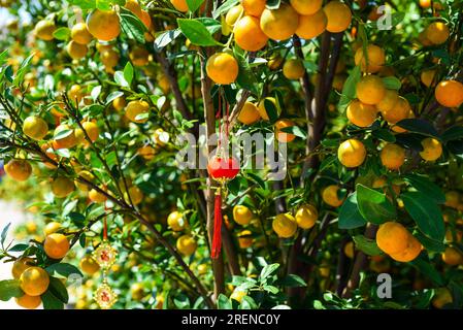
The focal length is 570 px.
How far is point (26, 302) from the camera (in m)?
0.83
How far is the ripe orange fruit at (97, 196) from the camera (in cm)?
108.5
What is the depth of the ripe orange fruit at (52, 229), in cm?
103.7
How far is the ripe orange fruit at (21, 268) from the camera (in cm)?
84.1
